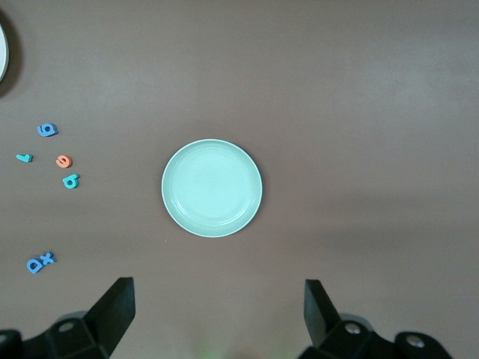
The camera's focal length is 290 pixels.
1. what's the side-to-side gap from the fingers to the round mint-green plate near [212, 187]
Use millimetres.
Left by 44 mm
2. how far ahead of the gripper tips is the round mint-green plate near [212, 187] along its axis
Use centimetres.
42.9 cm
